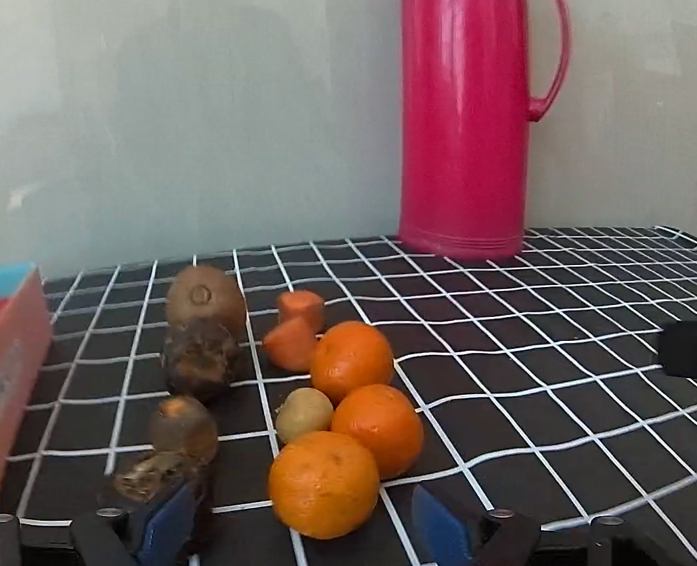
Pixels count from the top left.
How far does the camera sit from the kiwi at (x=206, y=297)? 11 inches
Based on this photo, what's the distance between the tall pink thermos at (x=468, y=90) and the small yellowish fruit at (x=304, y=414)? 14 inches
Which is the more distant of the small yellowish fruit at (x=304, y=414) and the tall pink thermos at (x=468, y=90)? The tall pink thermos
